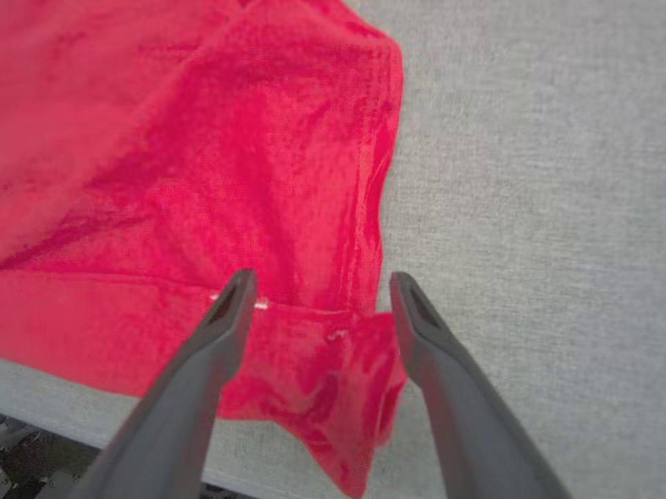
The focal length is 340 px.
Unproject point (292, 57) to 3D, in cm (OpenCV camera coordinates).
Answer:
(-1.8, -8.4, 14.7)

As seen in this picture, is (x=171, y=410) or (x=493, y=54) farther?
(x=493, y=54)

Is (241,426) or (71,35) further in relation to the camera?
(71,35)

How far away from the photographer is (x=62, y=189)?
165 millimetres

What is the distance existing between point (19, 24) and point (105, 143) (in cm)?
11.7

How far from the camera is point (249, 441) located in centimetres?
15.6

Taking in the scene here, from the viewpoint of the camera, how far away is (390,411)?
140 mm

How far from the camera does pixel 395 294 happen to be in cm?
10.0

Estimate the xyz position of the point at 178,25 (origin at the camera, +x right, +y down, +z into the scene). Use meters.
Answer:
(-0.079, -0.115, 0.167)

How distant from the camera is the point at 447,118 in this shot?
15.8 centimetres

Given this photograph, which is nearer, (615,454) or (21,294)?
(615,454)

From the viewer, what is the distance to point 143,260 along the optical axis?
0.532 ft

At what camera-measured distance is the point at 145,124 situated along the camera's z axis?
15.8 centimetres

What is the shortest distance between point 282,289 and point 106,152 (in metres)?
0.112

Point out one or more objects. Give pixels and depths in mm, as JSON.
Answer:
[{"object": "garment", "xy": [178, 138], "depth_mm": 160}, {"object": "rumpled red hem", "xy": [310, 373], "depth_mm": 141}]

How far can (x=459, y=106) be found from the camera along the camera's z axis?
15.8cm

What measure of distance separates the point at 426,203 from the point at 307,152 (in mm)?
57

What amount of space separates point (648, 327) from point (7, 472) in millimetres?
591
